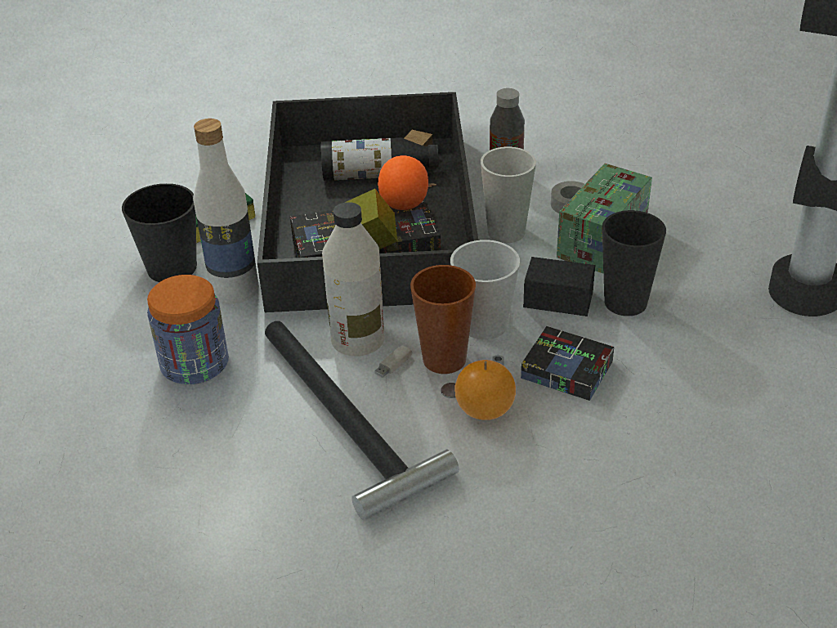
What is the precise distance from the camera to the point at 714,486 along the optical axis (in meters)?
1.149

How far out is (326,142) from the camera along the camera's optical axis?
5.149 feet

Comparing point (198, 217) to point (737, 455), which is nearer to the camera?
point (737, 455)

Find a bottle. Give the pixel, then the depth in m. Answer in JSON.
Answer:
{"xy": [369, 156], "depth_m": 1.557}

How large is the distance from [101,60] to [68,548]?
1.031 m

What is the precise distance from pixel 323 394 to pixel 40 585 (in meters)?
0.342

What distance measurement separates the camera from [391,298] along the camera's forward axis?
137.5cm

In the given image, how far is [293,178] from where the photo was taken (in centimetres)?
160.0

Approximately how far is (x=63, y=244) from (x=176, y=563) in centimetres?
57.3

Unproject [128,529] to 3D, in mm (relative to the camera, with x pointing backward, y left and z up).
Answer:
(-1128, 285, -212)

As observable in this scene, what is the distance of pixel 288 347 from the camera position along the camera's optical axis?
1.293 m

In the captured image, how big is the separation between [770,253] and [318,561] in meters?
0.712

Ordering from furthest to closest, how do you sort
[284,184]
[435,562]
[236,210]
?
[284,184]
[236,210]
[435,562]

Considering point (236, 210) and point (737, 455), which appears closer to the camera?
point (737, 455)

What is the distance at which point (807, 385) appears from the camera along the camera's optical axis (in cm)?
125.7

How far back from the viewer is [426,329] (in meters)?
1.246

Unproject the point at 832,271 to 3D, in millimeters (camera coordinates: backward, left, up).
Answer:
(-1331, -480, 50)

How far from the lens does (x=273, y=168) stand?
1.525 m
